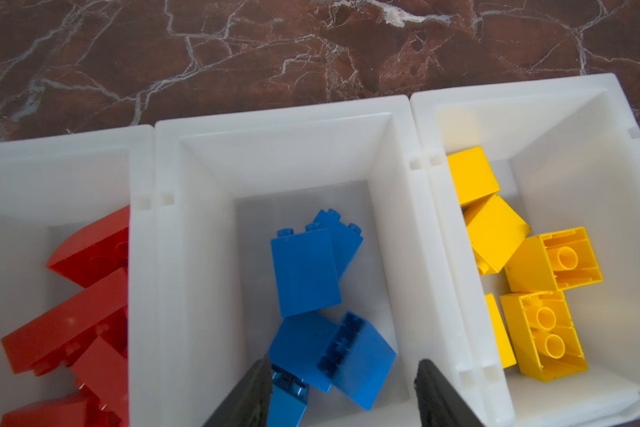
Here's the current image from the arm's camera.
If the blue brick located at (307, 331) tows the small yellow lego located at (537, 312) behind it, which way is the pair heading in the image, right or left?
left
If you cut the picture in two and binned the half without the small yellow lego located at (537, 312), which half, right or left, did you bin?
left
